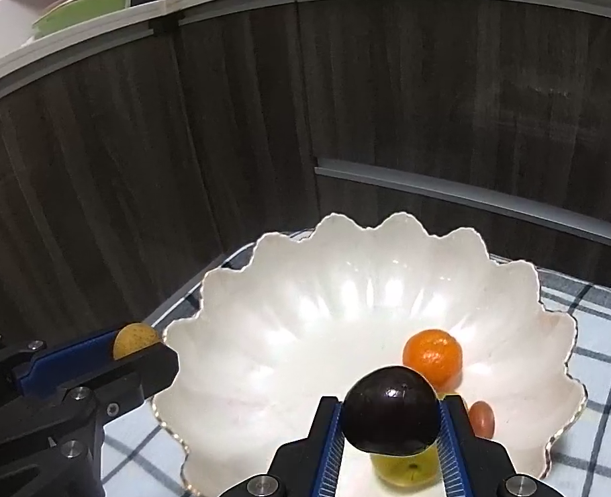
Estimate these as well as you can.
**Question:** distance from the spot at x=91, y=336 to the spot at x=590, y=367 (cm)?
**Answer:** about 34.2 cm

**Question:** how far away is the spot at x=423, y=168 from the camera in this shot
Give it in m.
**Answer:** about 0.667 m

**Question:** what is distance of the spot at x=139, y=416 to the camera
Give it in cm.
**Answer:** about 30.5 cm

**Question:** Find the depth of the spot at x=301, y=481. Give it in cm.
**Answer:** about 7.8 cm

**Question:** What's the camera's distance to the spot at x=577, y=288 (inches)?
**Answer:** about 13.2 in

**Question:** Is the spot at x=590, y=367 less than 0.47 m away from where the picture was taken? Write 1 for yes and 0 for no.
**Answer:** 1

